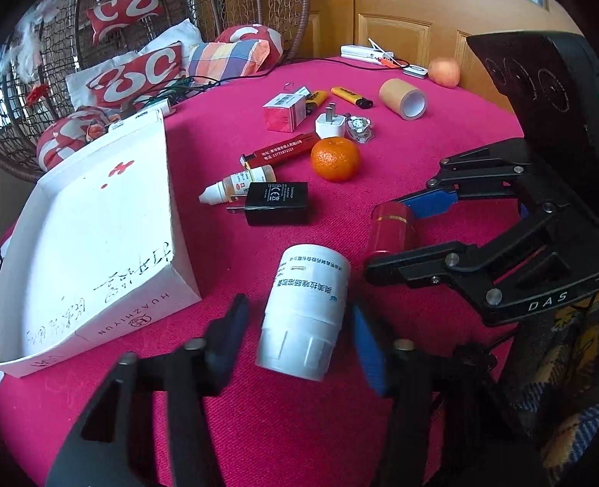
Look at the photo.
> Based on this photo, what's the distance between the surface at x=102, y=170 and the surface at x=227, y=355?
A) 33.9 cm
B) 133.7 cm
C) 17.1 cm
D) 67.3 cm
A
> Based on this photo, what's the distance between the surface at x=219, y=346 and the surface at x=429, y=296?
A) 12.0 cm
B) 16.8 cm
A
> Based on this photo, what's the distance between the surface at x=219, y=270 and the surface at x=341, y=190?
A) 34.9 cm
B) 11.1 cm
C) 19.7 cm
B
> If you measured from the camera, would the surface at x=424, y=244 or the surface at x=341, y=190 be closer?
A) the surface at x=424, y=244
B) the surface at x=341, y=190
A
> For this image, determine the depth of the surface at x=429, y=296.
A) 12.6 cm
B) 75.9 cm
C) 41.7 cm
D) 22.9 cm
A
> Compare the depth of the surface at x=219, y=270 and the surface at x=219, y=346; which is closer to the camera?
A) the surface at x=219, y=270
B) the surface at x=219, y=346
B
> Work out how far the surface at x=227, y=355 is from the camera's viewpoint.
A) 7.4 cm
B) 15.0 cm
A
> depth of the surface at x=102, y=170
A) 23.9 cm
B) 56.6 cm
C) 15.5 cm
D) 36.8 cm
A
